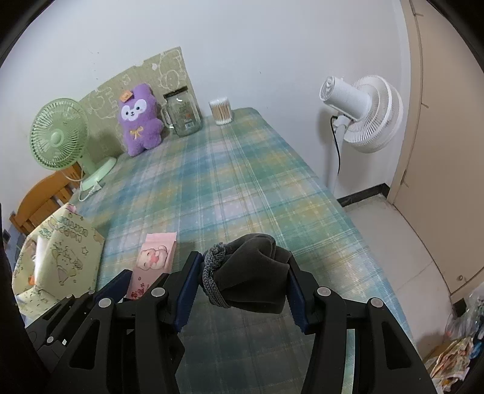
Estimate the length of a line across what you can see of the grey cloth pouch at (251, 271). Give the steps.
True size ~ 3.7 cm
Edge pixels: (219, 267), (287, 276)
Apparent size = sqrt((287 - 219)**2 + (276 - 267)**2) = 69 px
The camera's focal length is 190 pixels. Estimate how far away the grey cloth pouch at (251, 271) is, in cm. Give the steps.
Depth = focal length * true size / apparent size = 190 * 3.7 / 69 = 10.2 cm
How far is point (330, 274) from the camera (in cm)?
15.6
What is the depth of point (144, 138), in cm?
47.4
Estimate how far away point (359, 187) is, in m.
0.974
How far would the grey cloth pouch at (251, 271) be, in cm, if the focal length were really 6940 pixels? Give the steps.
Depth = focal length * true size / apparent size = 6940 * 3.7 / 69 = 372.1 cm
